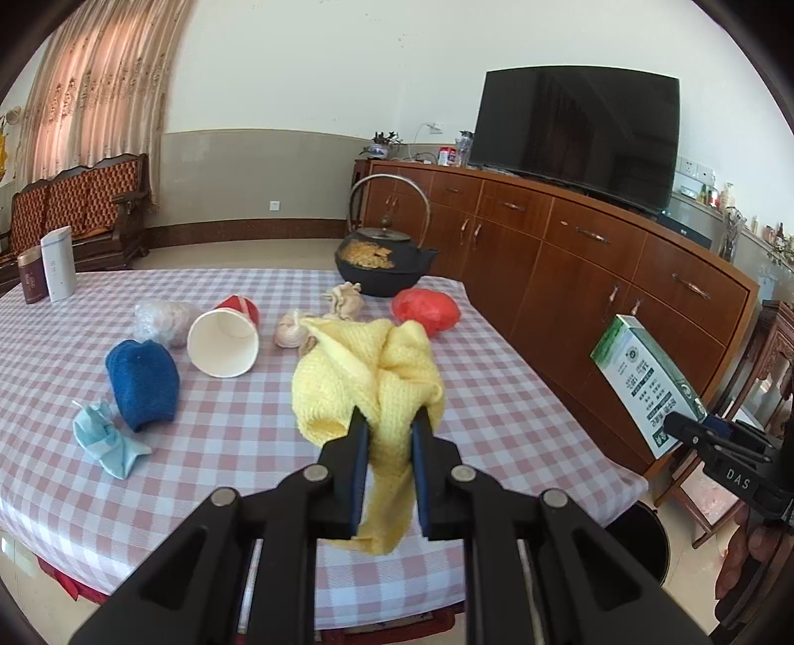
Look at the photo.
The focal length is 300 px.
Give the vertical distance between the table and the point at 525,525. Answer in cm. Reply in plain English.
It's 12.0 cm up.
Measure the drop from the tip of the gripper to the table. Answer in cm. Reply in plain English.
The tips are 8.9 cm up.
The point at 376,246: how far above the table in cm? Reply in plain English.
Its height is 8.3 cm.
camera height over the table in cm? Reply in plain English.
The camera is at 18.4 cm.
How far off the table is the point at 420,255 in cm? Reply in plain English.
Its height is 7.5 cm.
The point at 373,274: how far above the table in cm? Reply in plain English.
Its height is 4.6 cm.
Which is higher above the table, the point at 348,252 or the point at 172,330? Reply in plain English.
The point at 348,252 is higher.
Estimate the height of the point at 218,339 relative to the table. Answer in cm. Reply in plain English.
Its height is 3.6 cm.
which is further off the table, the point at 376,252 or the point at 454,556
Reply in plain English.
The point at 376,252 is higher.
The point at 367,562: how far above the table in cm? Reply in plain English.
It's 0.0 cm up.
